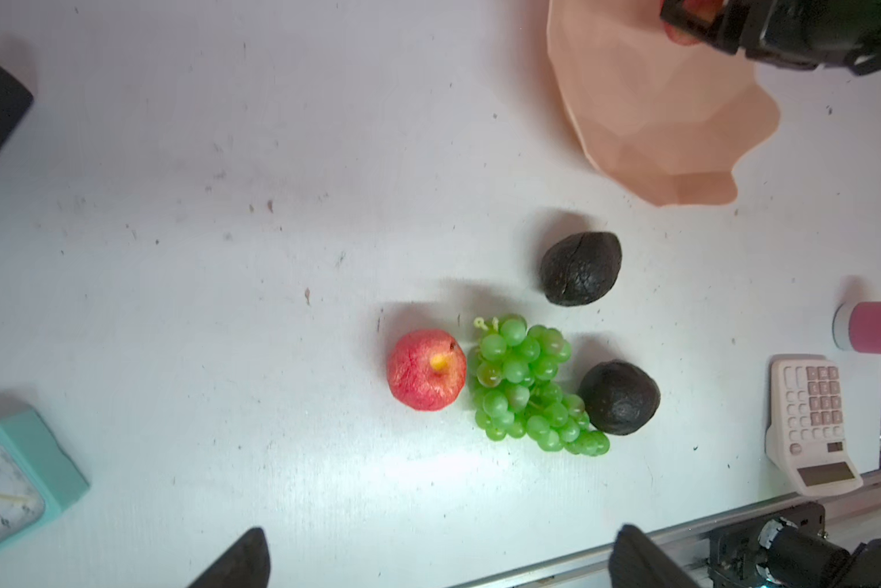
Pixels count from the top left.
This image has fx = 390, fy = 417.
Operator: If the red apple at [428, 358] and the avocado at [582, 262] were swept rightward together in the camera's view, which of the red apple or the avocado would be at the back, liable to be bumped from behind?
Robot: the red apple
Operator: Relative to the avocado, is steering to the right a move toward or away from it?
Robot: toward
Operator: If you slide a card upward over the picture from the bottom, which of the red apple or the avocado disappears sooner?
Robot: the red apple
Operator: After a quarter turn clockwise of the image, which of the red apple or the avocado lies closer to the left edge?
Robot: the red apple
